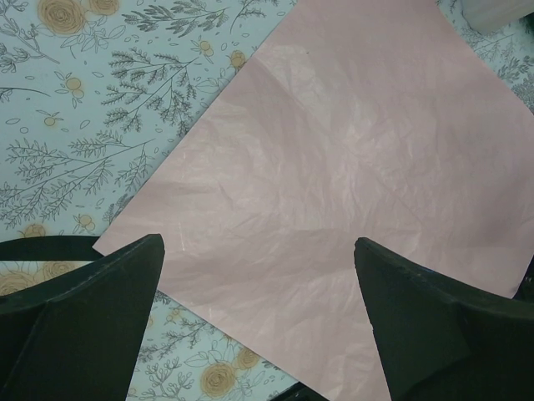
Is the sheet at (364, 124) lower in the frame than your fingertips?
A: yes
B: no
B
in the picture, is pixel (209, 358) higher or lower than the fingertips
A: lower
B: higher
A
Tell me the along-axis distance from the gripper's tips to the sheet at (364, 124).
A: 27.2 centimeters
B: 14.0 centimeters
A
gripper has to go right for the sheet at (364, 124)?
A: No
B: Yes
B
